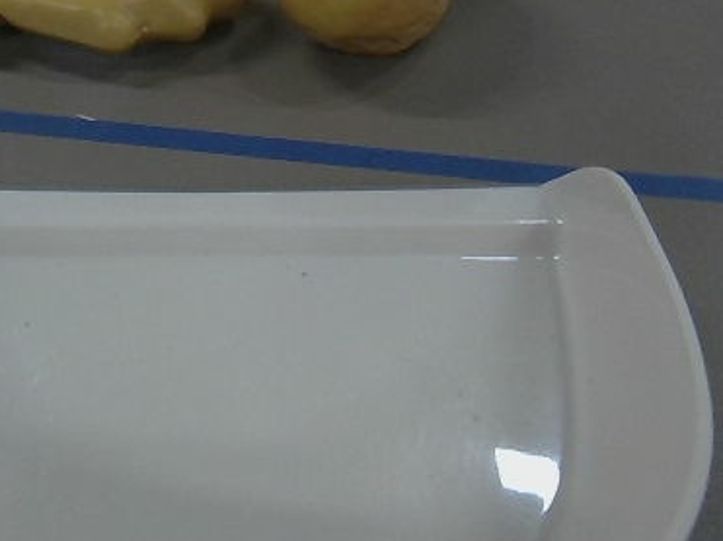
Say how far the point at <338, 325> is from the point at <326, 516>. Report lengths in centimeters. Answer in a sentence.
=> That's roughly 5.6 centimeters.
Which of the two, the point at <326, 516> or the point at <601, 67>, is further from the camera? Answer in a sentence.
=> My answer is the point at <601, 67>.
How far away does the point at <601, 16> sit from the point where this was shot in centimeters? Tell me briefly.
=> 36.1 centimeters.
How far away does the point at <591, 540> sit from the point where this was shot in centimeters? Tell me briefly.
=> 21.7 centimeters.
